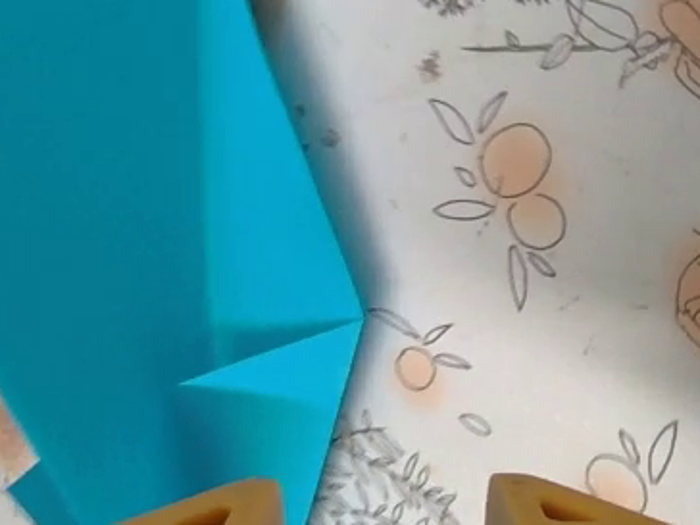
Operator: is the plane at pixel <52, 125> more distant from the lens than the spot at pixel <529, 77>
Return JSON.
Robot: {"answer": true}
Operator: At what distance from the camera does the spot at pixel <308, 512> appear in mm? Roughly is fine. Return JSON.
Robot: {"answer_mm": 159}
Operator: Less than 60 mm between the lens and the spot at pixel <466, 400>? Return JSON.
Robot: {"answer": false}
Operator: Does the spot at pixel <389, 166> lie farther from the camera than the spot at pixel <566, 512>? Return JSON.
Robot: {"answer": true}
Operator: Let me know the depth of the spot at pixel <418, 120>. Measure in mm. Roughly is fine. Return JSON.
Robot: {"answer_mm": 128}
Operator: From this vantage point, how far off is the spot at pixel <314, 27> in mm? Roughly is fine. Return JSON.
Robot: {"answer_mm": 140}
